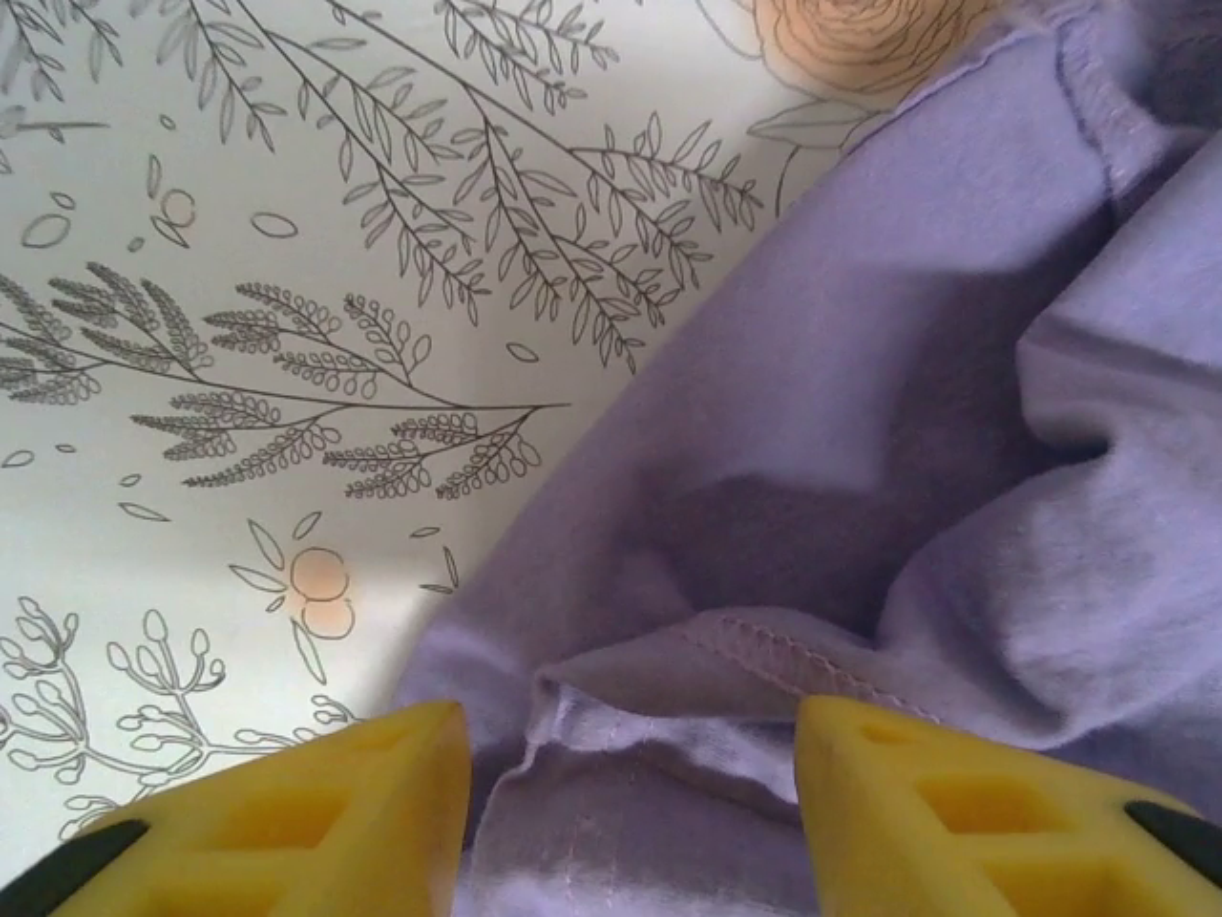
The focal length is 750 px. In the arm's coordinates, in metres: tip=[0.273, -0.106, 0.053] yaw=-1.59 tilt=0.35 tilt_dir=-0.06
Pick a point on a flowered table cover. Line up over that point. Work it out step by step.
Flowered table cover: pixel (340, 256)
Where the gripper would land: (629, 677)
Error right in the image: about -0.048 m
Error up in the image: about 0.066 m
Image right, in the arm's axes = (cos(yaw), sin(yaw)) = (cos(-1.59), sin(-1.59)) = (-0.019, -1.000)
Image up, in the arm's axes = (-sin(yaw), cos(yaw)) = (1.000, -0.019)
Move = error right * image right + error up * image up = -0.048 * (-0.019, -1.000) + 0.066 * (1.000, -0.019) = (0.067, 0.047) m
Target = tip + move = (0.273, -0.106) + (0.067, 0.047) = (0.340, -0.059) m
Length of the move = sqrt(0.067^2 + 0.047^2) = 0.082 m
Lined up before moving (within 0.02 m)? 0.082 >= 0.02, so no
